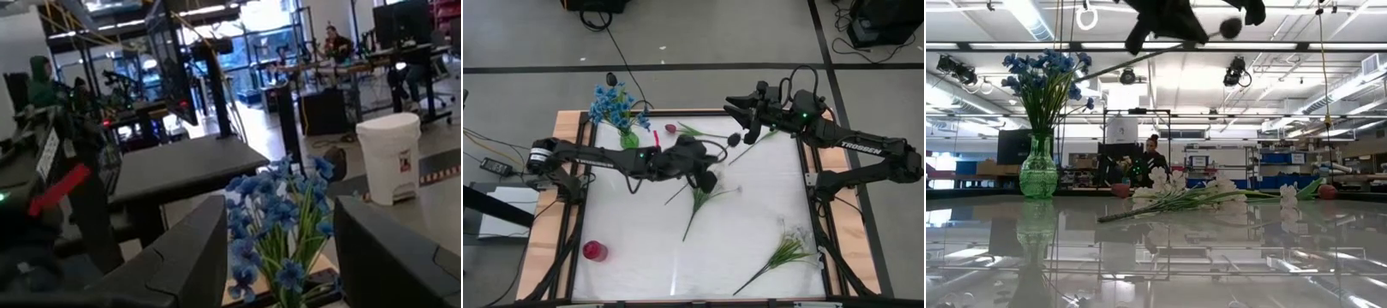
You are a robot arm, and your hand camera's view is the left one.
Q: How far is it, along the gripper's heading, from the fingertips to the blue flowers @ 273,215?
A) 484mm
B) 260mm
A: B)
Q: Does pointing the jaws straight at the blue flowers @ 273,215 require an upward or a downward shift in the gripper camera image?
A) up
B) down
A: B)
